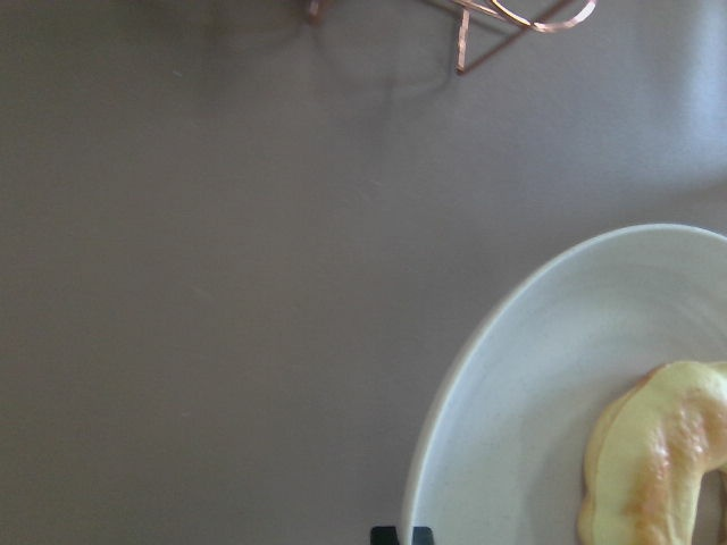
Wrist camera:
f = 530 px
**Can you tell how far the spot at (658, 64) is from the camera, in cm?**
approx. 39 cm

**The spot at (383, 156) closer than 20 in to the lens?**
yes

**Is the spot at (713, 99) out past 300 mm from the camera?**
yes

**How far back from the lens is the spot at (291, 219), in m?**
approx. 0.25 m

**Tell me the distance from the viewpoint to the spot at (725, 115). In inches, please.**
approx. 16 in

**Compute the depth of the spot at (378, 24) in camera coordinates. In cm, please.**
approx. 28 cm

